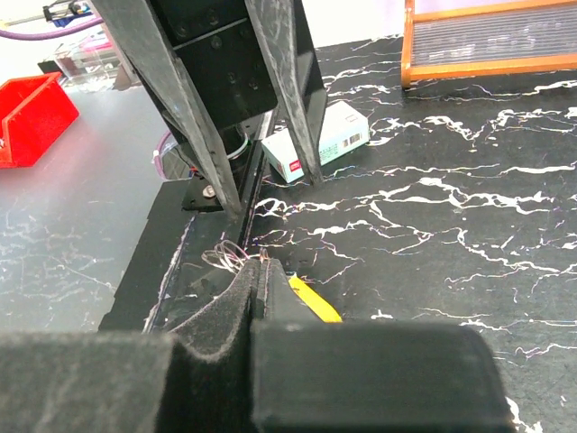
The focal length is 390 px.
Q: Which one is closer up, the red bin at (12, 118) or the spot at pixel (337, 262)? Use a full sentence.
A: Of the two, the red bin at (12, 118) and the spot at pixel (337, 262), the one nearest the camera is the spot at pixel (337, 262).
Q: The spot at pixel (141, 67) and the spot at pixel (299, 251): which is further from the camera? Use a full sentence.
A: Out of the spot at pixel (141, 67) and the spot at pixel (299, 251), the one further from the camera is the spot at pixel (299, 251).
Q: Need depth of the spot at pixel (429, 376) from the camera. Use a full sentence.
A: The distance between the lens and the spot at pixel (429, 376) is 3.1 cm.
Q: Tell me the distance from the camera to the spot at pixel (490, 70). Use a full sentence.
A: The range from the camera to the spot at pixel (490, 70) is 47.1 cm.
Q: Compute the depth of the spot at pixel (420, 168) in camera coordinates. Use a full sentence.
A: Relative to the camera, the spot at pixel (420, 168) sits at a depth of 41.5 cm.
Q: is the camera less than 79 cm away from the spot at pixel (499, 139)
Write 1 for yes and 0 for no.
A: 1
